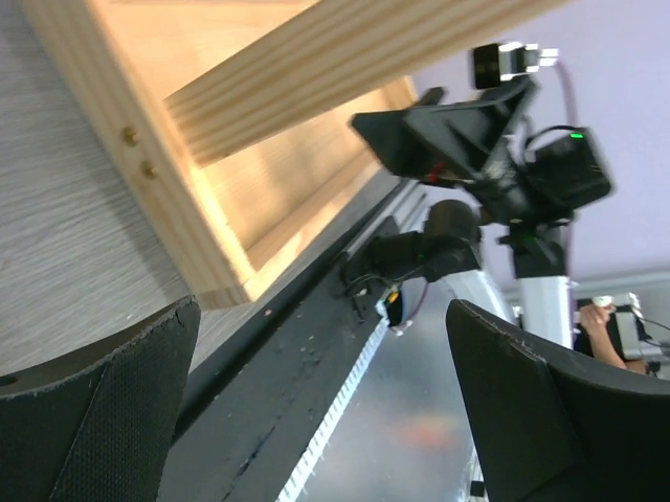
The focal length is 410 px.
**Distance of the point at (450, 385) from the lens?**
roughly 73.7 centimetres

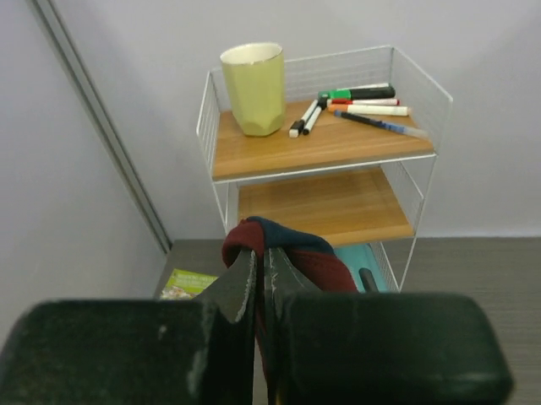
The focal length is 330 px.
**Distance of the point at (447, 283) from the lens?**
roughly 73.6 centimetres

